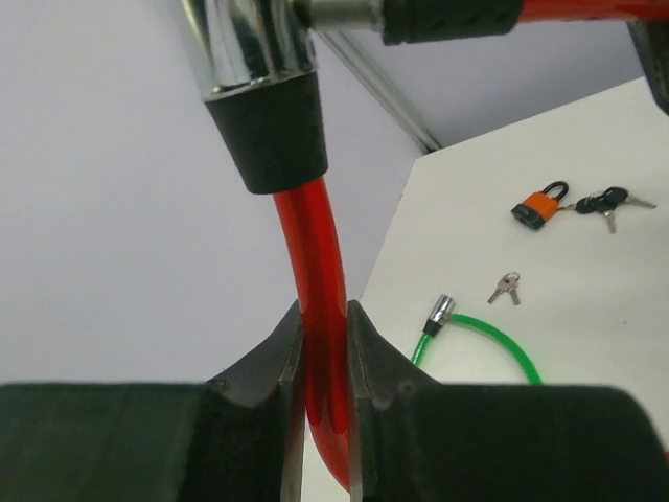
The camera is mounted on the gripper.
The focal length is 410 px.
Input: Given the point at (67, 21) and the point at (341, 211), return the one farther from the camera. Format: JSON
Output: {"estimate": "point at (341, 211)"}
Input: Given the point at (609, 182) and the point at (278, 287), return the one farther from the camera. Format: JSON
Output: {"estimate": "point at (278, 287)"}
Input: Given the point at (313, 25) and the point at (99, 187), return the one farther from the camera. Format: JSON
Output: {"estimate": "point at (99, 187)"}
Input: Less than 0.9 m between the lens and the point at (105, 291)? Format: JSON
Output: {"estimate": true}
